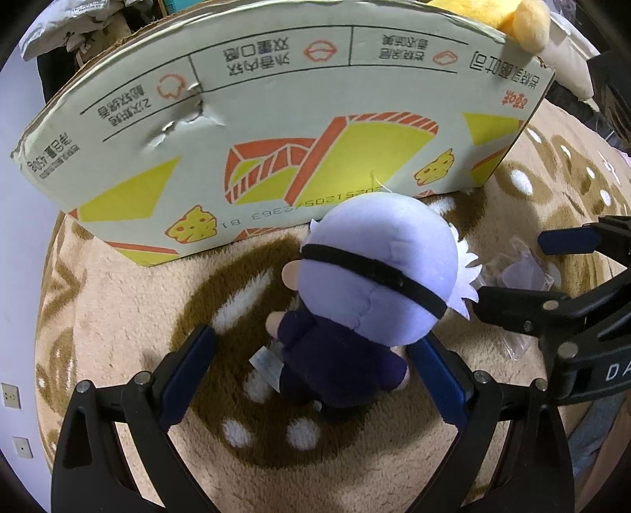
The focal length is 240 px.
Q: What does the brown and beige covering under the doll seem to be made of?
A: It seems to be made of soft, fuzzy fleece fabric.
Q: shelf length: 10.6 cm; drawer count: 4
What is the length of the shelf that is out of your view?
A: 10.6 cm
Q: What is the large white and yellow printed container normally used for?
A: It is normally used for packing, storing or shipping goods.
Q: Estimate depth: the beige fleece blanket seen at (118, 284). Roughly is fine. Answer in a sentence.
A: The beige fleece blanket seen at (118, 284) appears at a camera distance of 0.13 m.
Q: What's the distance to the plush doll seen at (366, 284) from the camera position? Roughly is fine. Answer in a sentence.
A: The camera's distance to the plush doll seen at (366, 284) comes out to 0.08 m.
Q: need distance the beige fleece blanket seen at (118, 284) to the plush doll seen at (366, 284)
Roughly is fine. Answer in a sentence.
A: The beige fleece blanket seen at (118, 284) and the plush doll seen at (366, 284) are 0.16 m apart.
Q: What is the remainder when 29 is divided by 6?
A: The remainder is 5.
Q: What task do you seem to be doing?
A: I seem to be reaching my gripper around a small plush doll to pick it up.
